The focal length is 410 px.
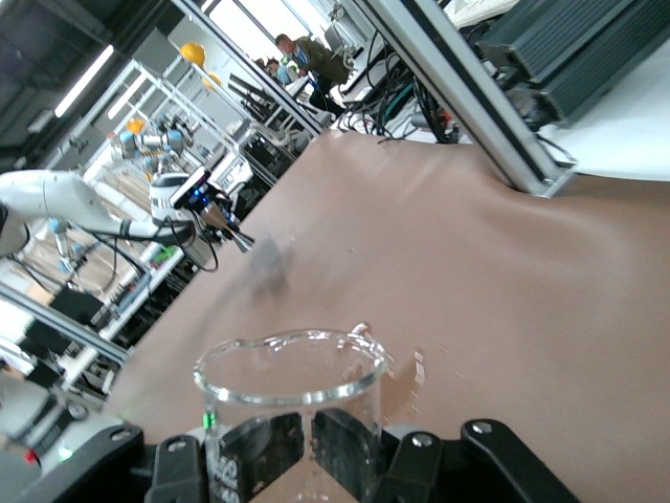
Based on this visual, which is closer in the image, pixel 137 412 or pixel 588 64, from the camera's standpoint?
pixel 588 64

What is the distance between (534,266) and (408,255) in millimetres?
194

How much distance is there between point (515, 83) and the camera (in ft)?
1.60

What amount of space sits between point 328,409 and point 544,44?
0.49 meters

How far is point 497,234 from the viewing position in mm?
439

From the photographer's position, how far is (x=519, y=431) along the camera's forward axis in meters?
0.29

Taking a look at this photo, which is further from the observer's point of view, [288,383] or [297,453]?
[288,383]

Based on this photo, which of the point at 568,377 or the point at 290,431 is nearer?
the point at 290,431

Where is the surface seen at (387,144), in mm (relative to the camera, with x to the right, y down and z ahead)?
(112, -241, 896)

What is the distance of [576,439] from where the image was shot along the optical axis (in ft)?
0.86

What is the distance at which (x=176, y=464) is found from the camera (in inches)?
3.90

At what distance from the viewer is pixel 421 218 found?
586 mm

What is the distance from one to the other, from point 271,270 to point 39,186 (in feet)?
1.57

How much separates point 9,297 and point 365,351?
1.71 metres

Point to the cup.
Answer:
(285,393)

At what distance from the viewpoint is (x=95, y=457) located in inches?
3.70

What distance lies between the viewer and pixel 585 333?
300mm

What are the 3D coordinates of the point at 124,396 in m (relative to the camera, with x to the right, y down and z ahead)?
(-0.659, 0.443, 1.241)
